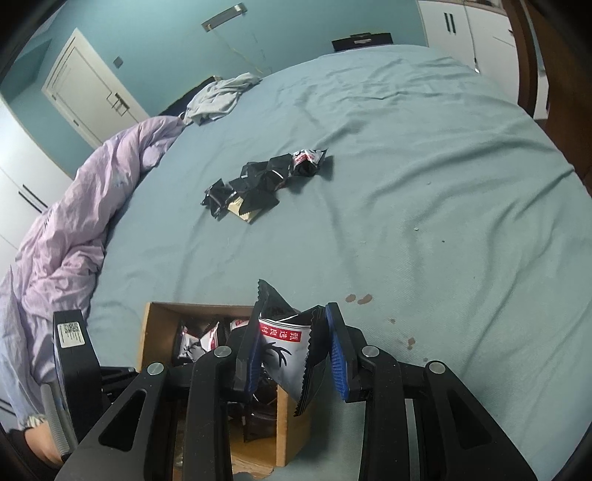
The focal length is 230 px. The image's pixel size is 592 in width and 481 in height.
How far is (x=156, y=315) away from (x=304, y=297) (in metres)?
0.170

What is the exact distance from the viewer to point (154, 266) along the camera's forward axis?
366 millimetres

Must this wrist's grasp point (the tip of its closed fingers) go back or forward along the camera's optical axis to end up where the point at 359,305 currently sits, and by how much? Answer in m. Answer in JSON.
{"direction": "forward", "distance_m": 0.084}

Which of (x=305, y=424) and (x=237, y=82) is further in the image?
(x=237, y=82)

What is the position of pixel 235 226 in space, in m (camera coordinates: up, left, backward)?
(0.035, 0.089, -0.327)

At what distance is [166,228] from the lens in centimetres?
40.6

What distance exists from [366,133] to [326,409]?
1.240ft

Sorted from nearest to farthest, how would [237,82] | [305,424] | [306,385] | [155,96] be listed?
1. [306,385]
2. [305,424]
3. [237,82]
4. [155,96]

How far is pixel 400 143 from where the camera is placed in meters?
0.285

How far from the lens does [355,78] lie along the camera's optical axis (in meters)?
0.443

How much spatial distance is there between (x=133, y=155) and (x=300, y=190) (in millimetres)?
678

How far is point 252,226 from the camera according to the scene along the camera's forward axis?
0.314 metres

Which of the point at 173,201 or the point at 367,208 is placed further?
the point at 173,201

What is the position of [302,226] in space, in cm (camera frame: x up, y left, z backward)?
(3.0, -0.8, -28.2)

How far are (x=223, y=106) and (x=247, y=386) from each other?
0.781 meters

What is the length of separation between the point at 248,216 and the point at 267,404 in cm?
23.9

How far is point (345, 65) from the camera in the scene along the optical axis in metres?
0.513

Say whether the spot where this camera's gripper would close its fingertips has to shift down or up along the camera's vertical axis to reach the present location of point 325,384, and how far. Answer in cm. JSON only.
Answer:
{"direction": "down", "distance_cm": 9.0}

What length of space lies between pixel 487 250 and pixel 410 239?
0.300 ft

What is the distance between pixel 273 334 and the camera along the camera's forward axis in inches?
3.48

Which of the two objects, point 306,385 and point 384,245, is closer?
point 306,385

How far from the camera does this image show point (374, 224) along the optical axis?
0.246 m

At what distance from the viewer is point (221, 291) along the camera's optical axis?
282 mm

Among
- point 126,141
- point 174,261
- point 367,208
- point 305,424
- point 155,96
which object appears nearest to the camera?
point 305,424

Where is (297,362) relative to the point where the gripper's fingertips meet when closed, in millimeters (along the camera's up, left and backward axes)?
(-10, 0, 41)

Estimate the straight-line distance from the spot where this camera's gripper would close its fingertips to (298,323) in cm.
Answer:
3.5

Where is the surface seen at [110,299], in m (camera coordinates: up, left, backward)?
(-0.111, 0.424, -0.386)
